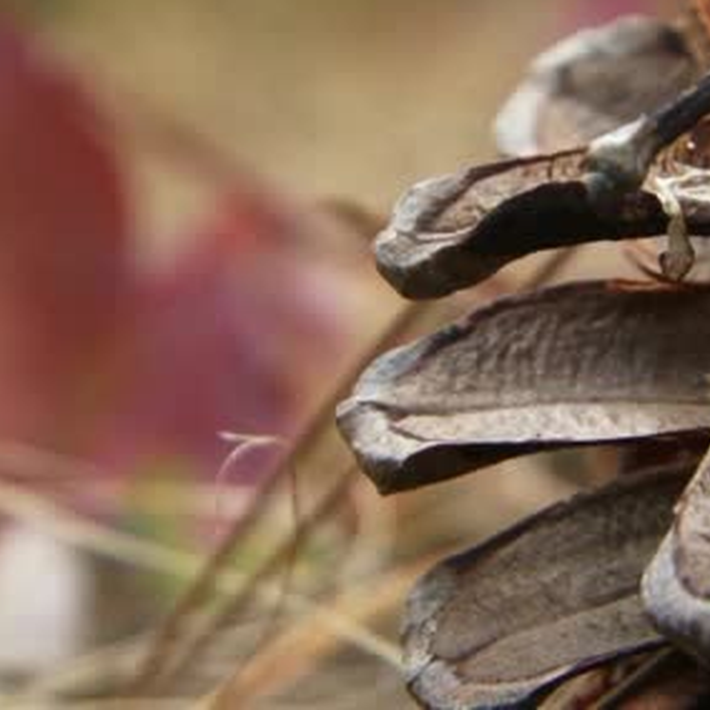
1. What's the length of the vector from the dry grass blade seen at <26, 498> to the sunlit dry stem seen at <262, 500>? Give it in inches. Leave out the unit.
2
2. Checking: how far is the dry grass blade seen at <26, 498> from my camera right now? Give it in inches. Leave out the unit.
7
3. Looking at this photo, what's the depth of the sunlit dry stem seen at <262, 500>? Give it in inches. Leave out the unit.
5
